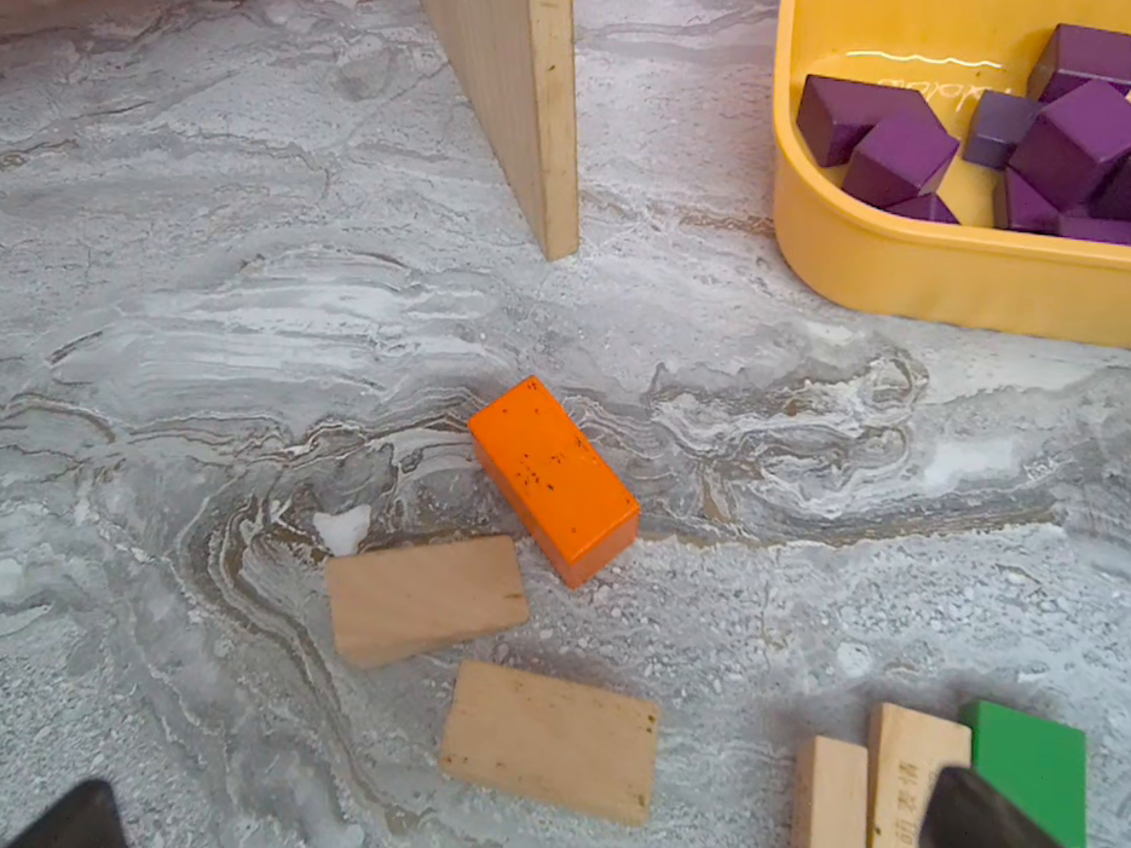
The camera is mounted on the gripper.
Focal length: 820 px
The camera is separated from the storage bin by 0.276m.
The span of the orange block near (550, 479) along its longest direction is 0.063m.
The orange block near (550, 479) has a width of 0.033m.
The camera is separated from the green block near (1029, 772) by 0.229m.
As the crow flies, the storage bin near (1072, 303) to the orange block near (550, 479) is 0.186m.
